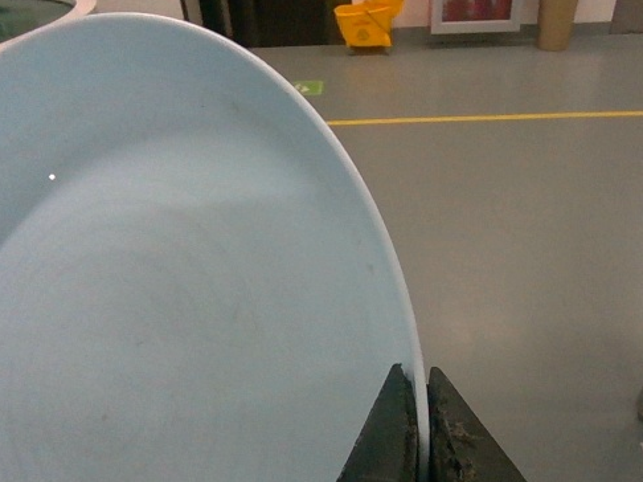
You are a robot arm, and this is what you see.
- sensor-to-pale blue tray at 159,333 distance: 13.3 centimetres
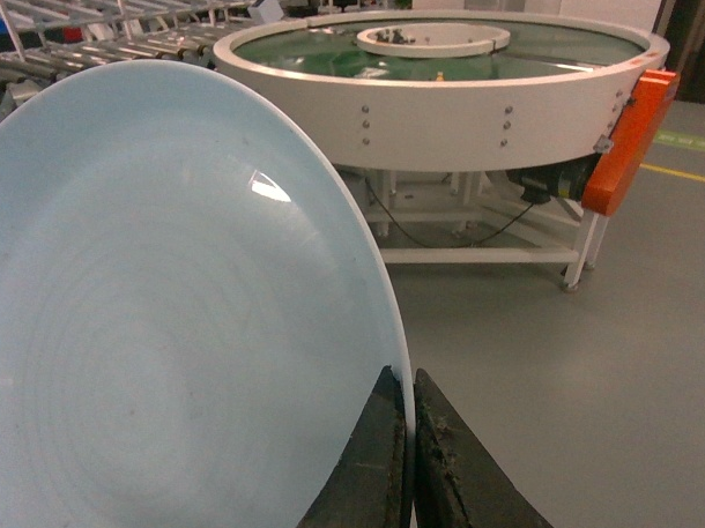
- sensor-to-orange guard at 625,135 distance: 137.9 centimetres
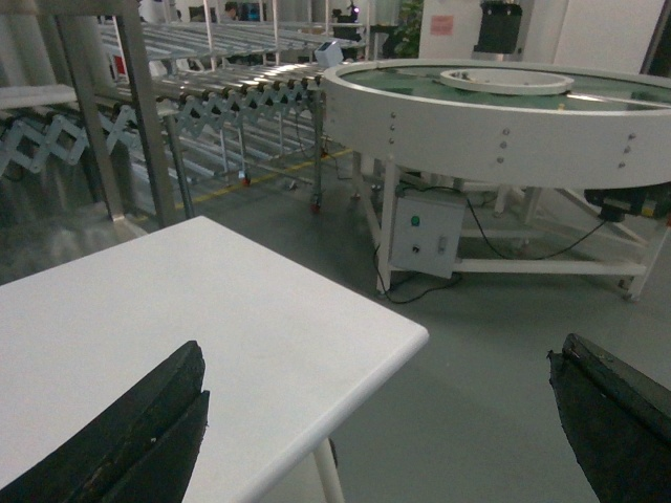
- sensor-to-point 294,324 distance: 51.6 centimetres
